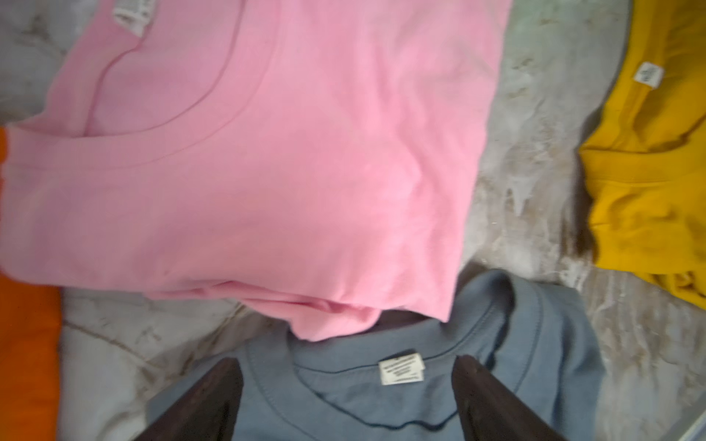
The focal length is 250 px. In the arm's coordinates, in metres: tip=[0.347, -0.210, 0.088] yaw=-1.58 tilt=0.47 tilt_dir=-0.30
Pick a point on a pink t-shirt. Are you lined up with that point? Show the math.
Pink t-shirt: at (268, 152)
Going straight down, the gripper lands at: (336, 314)
Gap right in the picture ≈ -0.039 m
Gap up in the picture ≈ 0.091 m
Picture right, in the arm's axes = (cos(yaw), sin(yaw)) = (cos(-1.58), sin(-1.58)) = (-0.009, -1.000)
Picture up, in the arm's axes = (-sin(yaw), cos(yaw)) = (1.000, -0.009)
Move = gap right × picture right + gap up × picture up = -0.039 × (-0.009, -1.000) + 0.091 × (1.000, -0.009) = (0.091, 0.038) m
Goal = tip + move = (0.347, -0.210) + (0.091, 0.038) = (0.438, -0.172) m
Distance to move = √(0.091² + 0.038²) = 0.099 m
Lined up (within 0.02 m)? 0.099 ≥ 0.02, so no
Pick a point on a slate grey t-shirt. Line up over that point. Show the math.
Slate grey t-shirt: at (382, 404)
Going straight down, the gripper lands at: (336, 314)
Gap right in the picture ≈ 0.030 m
Gap up in the picture ≈ -0.059 m
Picture right, in the arm's axes = (cos(yaw), sin(yaw)) = (cos(-1.58), sin(-1.58)) = (-0.009, -1.000)
Picture up, in the arm's axes = (-sin(yaw), cos(yaw)) = (1.000, -0.009)
Move = gap right × picture right + gap up × picture up = 0.030 × (-0.009, -1.000) + (-0.059) × (1.000, -0.009) = (-0.059, -0.029) m
Goal = tip + move = (0.347, -0.210) + (-0.059, -0.029) = (0.288, -0.239) m
Distance to move = √((-0.059)² + (-0.029)²) = 0.066 m
Already lined up (within 0.02 m)? 0.066 ≥ 0.02, so no
